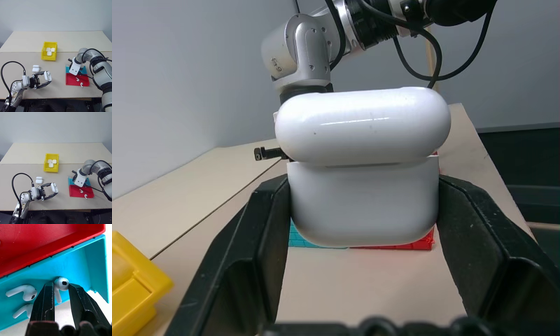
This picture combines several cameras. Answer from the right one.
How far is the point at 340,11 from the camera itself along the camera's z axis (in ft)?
0.932

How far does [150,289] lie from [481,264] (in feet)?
0.753

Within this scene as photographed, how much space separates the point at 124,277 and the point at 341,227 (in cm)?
20.1

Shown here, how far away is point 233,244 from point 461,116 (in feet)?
1.896

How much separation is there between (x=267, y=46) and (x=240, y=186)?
27.9 centimetres

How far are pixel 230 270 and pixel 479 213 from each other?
0.197 feet

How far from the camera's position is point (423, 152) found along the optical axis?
0.258 ft

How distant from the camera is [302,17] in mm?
273

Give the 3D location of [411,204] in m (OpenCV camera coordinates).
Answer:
(0.024, 0.011, 0.085)

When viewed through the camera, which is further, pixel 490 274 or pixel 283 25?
pixel 283 25

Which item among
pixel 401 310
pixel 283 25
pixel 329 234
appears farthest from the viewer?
pixel 283 25

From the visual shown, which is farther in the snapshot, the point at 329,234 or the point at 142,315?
the point at 142,315

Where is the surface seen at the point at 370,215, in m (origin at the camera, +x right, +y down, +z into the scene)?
(0.011, 0.014, 0.087)

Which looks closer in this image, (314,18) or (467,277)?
(467,277)

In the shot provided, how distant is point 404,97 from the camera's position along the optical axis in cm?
7.6

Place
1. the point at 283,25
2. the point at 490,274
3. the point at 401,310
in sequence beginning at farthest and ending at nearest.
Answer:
the point at 283,25 → the point at 401,310 → the point at 490,274

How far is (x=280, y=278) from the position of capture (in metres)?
0.081

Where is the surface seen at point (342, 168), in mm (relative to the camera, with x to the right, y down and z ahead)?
(2, 0, 85)

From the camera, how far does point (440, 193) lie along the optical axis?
9.0 cm

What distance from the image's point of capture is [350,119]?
75 mm

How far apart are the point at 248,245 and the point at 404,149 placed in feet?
0.155

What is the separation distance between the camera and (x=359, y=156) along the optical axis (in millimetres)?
78

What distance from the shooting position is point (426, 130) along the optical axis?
0.074 metres
